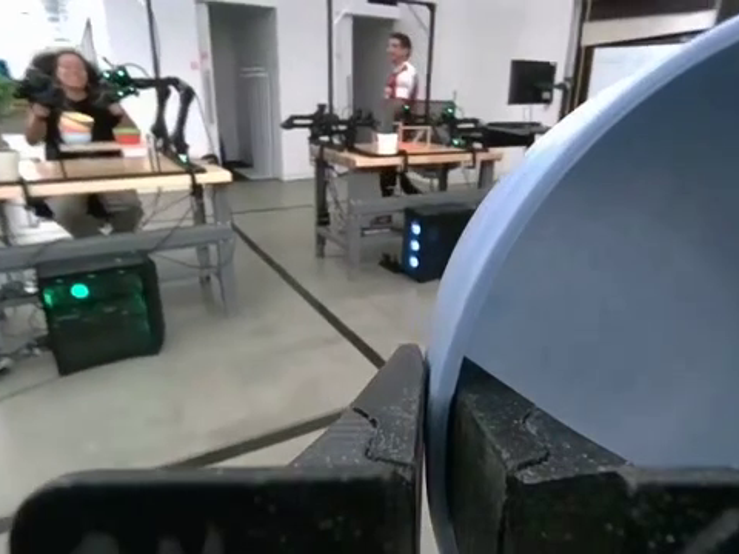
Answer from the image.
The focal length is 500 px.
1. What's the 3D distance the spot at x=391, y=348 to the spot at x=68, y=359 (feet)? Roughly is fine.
Around 5 feet
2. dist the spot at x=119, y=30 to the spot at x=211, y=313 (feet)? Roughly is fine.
Around 10 feet
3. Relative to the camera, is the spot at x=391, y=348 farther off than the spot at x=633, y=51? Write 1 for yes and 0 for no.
0
